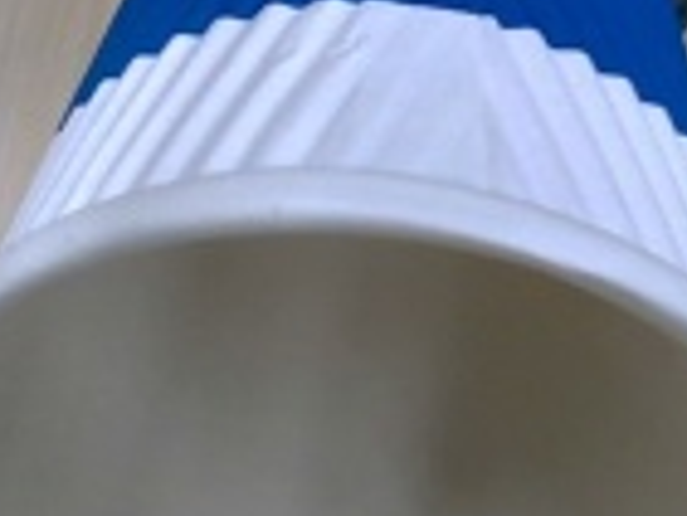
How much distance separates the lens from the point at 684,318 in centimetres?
6.4

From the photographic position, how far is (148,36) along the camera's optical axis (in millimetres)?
76

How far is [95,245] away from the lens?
0.062 meters

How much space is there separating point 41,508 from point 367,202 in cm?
4.5

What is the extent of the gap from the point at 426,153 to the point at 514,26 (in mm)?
15

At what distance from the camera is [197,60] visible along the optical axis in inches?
2.75

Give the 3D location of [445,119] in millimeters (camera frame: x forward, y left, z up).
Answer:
(64, -6, 8)

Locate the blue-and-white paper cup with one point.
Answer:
(372, 299)

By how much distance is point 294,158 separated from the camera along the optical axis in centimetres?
6.1

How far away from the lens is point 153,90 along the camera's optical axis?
0.070 m

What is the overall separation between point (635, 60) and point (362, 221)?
3.1cm

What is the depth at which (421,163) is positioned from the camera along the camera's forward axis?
0.061 meters

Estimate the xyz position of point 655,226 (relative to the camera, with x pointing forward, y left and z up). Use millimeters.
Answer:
(67, -19, 2)

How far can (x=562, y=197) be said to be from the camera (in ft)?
0.208
